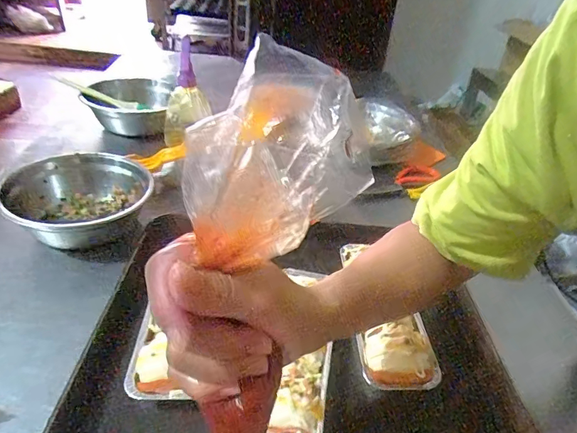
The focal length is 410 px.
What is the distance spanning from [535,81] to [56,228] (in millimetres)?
484

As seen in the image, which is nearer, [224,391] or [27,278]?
[224,391]

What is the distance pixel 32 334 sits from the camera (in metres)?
0.432

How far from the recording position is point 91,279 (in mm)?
489

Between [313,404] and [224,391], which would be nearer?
[224,391]

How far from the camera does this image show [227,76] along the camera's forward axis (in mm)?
985

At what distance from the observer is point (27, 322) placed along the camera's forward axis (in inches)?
17.44

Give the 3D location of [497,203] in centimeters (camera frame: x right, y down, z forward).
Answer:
(15.5, -1.0, 29.7)

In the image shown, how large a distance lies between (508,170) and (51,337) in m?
0.445

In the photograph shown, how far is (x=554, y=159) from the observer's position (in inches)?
9.91

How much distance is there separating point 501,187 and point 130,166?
49.8cm

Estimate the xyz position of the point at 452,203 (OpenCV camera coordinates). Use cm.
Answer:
(13.5, -1.1, 33.1)

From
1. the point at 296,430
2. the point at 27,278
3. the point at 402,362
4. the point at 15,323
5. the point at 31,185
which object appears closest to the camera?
the point at 296,430

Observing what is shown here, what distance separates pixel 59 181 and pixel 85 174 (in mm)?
32

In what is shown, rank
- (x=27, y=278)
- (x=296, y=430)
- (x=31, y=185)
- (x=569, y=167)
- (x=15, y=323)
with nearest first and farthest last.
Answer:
(x=569, y=167) < (x=296, y=430) < (x=15, y=323) < (x=27, y=278) < (x=31, y=185)

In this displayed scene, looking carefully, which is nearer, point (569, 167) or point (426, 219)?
point (569, 167)

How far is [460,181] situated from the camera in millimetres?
324

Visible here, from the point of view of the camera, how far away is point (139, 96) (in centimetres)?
85.3

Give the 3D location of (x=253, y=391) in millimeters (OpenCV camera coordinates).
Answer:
(-18, 93, 222)

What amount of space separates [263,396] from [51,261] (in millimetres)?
394

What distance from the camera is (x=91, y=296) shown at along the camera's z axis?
1.548ft

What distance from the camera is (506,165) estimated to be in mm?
281

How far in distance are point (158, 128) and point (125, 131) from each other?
60 millimetres
